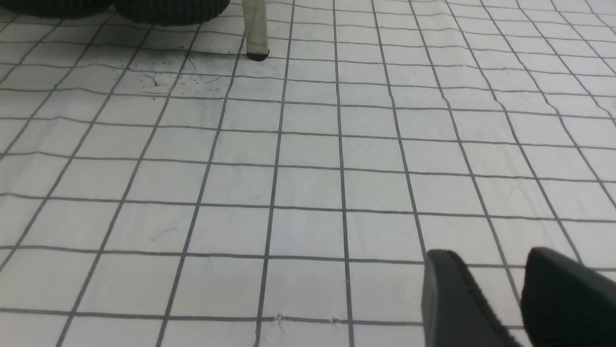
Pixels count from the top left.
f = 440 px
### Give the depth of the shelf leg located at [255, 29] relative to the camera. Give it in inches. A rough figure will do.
16 inches

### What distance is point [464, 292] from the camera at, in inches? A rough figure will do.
4 inches

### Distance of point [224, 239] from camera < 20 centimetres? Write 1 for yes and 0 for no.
0

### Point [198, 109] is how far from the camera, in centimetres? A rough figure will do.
35 centimetres

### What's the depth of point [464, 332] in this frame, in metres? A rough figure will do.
0.09 metres

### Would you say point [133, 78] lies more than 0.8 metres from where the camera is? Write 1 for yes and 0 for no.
0

